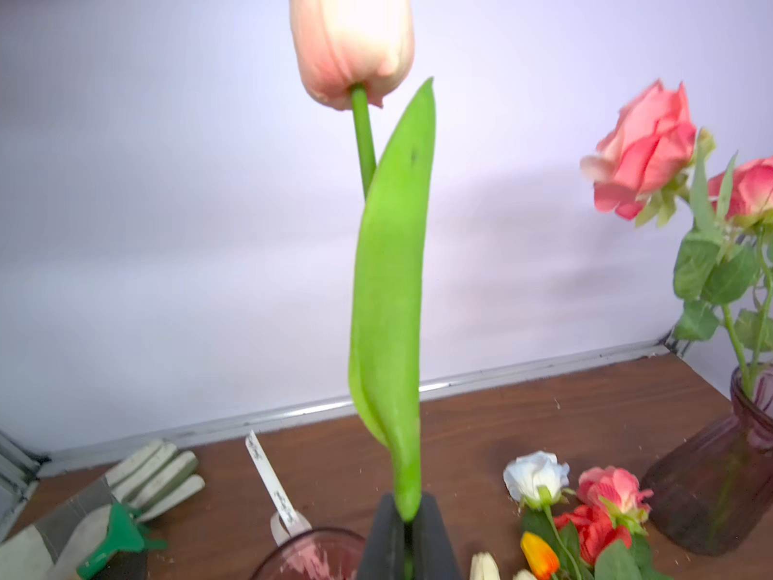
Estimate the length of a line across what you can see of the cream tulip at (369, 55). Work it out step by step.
Actual span ≈ 2.8 cm
Edge pixels: (296, 55), (413, 55)
Span in the image = 413 - 296 = 117 px
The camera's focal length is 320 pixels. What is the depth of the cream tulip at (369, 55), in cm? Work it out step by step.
Distance = focal length · actual span / span in the image = 320 · 2.8 / 117 = 7.7 cm
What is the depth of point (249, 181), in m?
0.350
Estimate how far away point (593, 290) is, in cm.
54.8
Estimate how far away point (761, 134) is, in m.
0.448
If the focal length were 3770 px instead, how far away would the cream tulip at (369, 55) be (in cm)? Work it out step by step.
Distance = focal length · actual span / span in the image = 3770 · 2.8 / 117 = 90.2 cm
